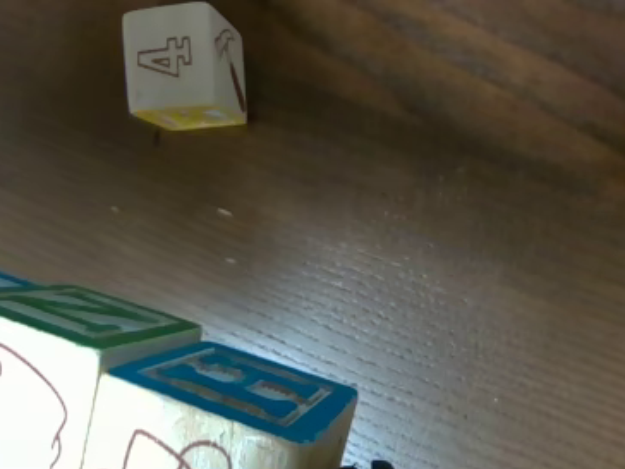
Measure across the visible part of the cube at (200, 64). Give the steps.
Real size ~ 3.8 cm
Edge pixels: (125, 71), (243, 61)
Apparent size = sqrt((243 - 125)**2 + (71 - 61)**2) = 118 px
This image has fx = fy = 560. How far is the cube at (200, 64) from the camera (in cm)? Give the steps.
Distance from the camera = focal length * real size / apparent size = 560 * 3.8 / 118 = 18.0 cm
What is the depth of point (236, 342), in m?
0.205
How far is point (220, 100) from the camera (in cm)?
17.1
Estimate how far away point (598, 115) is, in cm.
17.7
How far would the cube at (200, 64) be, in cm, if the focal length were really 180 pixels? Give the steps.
Distance from the camera = focal length * real size / apparent size = 180 * 3.8 / 118 = 5.8 cm
